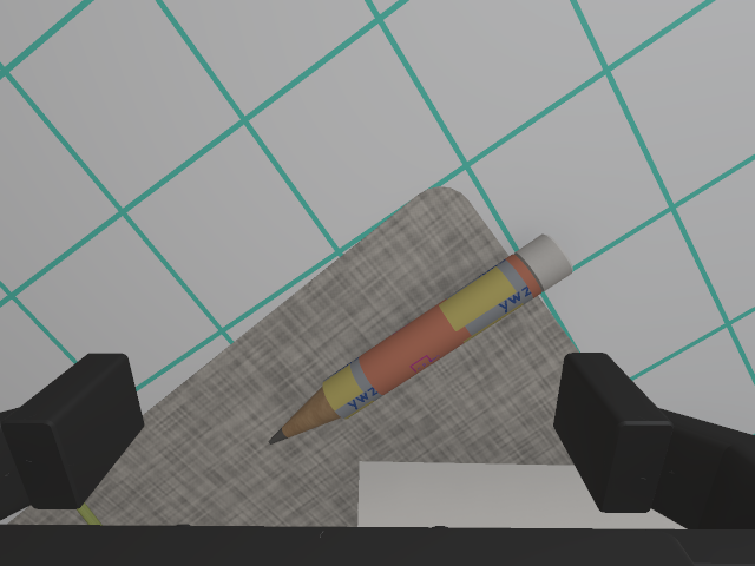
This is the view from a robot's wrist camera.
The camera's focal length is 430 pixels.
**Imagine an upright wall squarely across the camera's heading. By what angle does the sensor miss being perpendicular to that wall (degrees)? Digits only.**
16

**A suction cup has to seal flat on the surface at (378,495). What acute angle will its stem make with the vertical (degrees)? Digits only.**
90

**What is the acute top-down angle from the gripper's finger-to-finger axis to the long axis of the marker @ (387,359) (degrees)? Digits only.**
35

